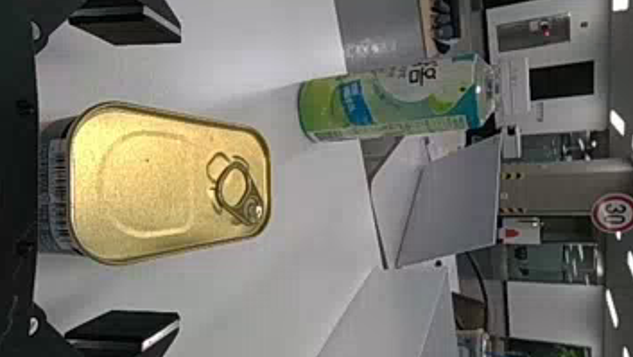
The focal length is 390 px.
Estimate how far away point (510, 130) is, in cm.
973.1
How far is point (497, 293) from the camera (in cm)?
1111.0
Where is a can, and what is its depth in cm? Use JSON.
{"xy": [431, 95], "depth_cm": 28.1}
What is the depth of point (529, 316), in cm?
1066.5
